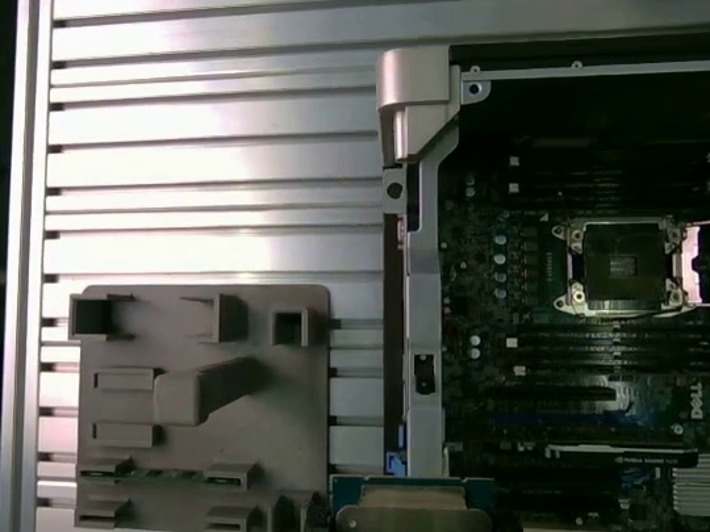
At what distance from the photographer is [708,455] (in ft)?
1.191

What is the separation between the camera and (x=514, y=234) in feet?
1.282

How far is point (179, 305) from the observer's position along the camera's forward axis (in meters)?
0.428

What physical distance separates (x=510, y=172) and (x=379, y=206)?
104 millimetres

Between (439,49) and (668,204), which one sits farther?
(668,204)

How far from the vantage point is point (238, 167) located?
44.1cm

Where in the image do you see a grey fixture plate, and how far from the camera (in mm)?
(196, 410), 284 mm

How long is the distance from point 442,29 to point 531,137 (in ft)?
0.443

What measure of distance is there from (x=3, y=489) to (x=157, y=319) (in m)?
0.206

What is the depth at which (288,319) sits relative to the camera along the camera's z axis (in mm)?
398

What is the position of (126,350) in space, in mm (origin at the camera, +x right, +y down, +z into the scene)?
(-192, 71, 426)

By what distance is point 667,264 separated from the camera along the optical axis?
14.78 inches

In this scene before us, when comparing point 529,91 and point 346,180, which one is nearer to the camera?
point 529,91

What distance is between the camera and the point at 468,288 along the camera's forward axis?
0.391 meters

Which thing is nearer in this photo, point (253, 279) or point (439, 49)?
point (439, 49)

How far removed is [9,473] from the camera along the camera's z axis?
43.0cm

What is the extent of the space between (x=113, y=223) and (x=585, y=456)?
16.55 inches

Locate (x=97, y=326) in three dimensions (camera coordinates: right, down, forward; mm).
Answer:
(-213, 50, 420)
